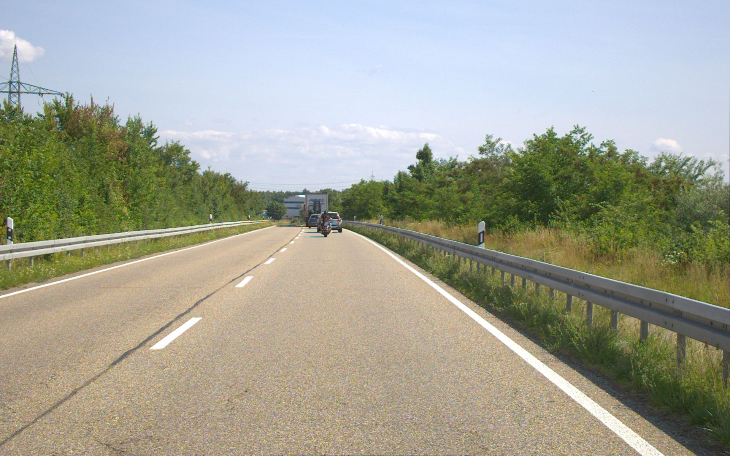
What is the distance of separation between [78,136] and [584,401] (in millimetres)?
50872

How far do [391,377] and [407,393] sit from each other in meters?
1.15

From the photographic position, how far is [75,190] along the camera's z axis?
160ft

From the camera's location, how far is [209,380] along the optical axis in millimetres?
11402

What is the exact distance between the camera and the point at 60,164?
4218cm

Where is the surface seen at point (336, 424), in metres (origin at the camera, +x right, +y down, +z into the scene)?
(-0.18, 1.40, 9.09)

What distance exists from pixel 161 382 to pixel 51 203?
113 feet

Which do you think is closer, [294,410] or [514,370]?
[294,410]

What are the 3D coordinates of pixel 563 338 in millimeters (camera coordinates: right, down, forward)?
(2184, 1243, 14149)

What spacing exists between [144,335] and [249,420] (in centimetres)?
644

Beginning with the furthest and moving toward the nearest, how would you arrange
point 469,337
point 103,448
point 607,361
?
point 469,337 > point 607,361 > point 103,448

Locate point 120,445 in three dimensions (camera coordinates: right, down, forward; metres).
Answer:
(-1.56, 1.42, 8.38)

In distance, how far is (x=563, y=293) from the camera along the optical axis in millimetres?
17510

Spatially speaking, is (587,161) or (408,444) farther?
(587,161)

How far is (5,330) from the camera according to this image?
16282 millimetres

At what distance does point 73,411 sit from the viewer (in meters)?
9.75

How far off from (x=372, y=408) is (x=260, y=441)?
5.21ft

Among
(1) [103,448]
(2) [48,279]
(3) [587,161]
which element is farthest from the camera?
(3) [587,161]

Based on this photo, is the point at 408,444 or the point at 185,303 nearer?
the point at 408,444

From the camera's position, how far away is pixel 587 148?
47.2m

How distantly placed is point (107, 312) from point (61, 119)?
40.1 m

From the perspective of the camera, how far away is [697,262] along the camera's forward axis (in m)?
26.2

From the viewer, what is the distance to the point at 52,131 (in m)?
50.8
